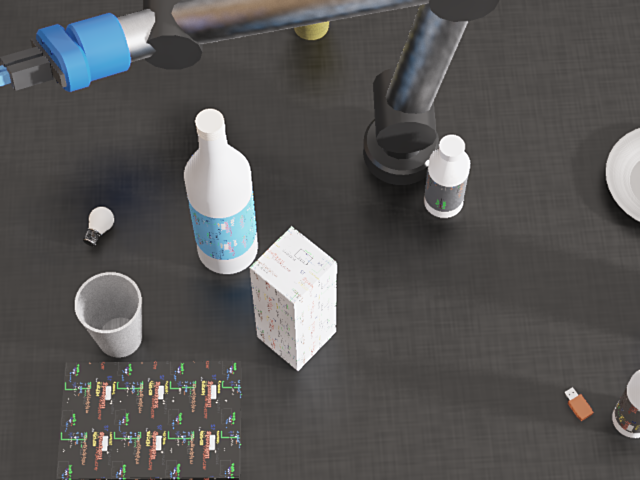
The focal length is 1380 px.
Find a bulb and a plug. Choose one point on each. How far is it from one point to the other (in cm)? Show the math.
Bulb: pixel (98, 224), depth ≈ 173.0 cm
Plug: pixel (578, 404), depth ≈ 163.9 cm
Difference in the image plane ≈ 62.4 cm
Depth difference = 173.0 - 163.9 = 9.1 cm
Distance = sqrt(difference in the image plane^2 + depth difference^2) = sqrt(62.4^2 + 9.1^2) = 63.1 cm
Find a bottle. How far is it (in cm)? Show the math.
Pixel: (220, 199)
Edge pixels: (187, 196), (251, 186)
Apparent span = sqrt((251 - 187)^2 + (196 - 186)^2) = 65 px
Real span ≈ 7.3 cm
Distance = focal length * real span / apparent span = 1380 * 7.3 / 65 = 155.0 cm
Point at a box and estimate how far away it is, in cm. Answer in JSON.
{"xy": [294, 297], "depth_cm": 149.7}
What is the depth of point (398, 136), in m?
1.69
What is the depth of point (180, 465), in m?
1.59
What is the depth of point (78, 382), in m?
1.64
